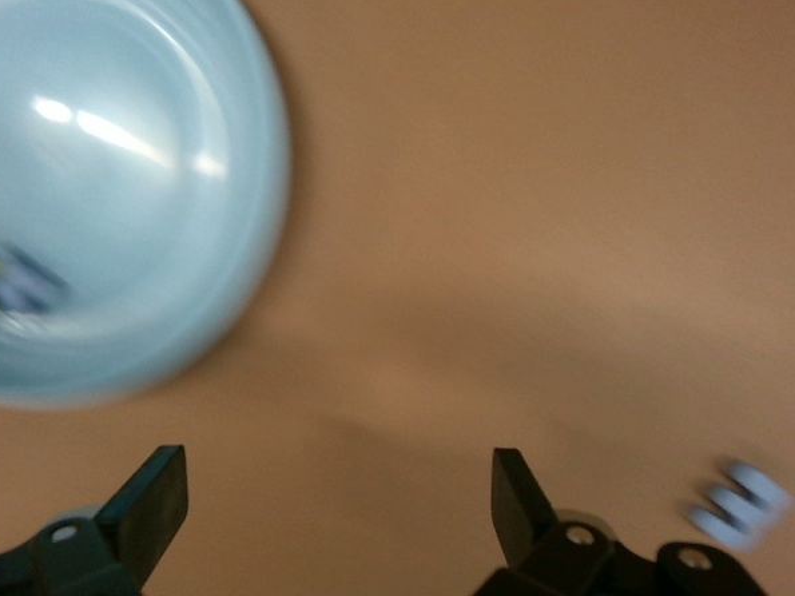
If you want to line up with the blue plate located at column 114, row 128, is it a left or a right move?
1: left 2: right
Answer: 1
After going 3.5cm forward, am I still short of the blue plate located at column 114, row 128?
1: No 2: Yes
Answer: 2
Estimate the vertical offset, in the end effector's frame, from the end-effector axis to the blue plate located at column 114, row 128.
1: down: 12.1cm 2: up: 12.1cm
Answer: 2
